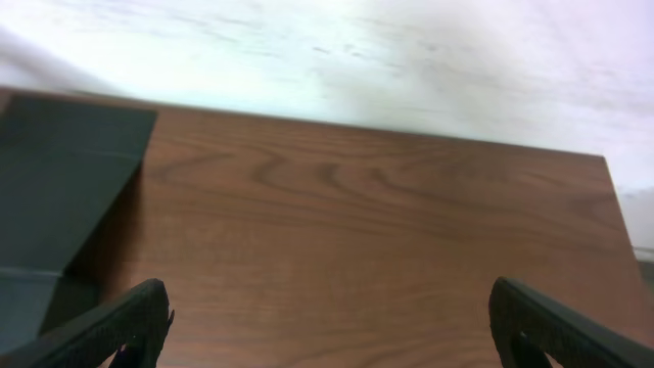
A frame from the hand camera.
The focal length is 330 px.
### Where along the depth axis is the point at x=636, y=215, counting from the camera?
72.7 centimetres

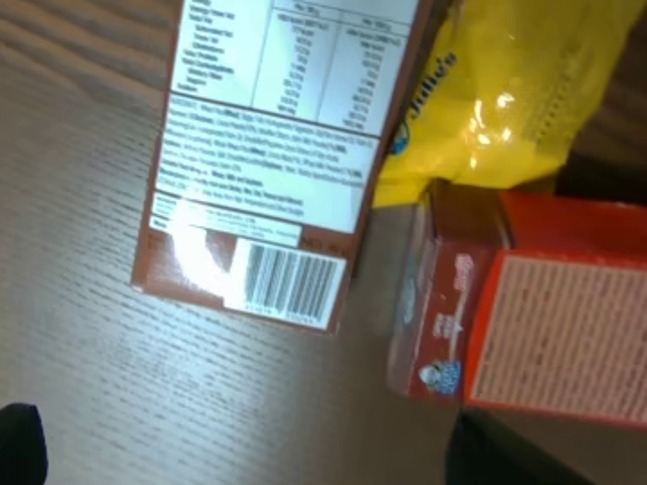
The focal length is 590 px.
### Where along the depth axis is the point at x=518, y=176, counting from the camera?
20.0 centimetres

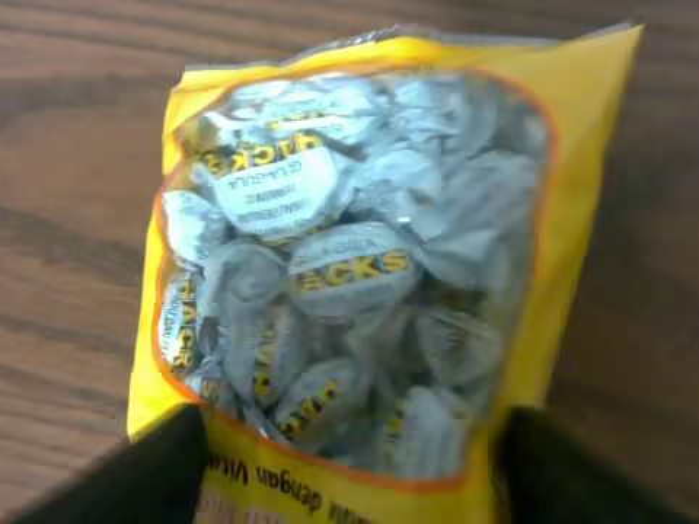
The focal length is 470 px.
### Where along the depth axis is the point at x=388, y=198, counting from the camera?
8.8 centimetres

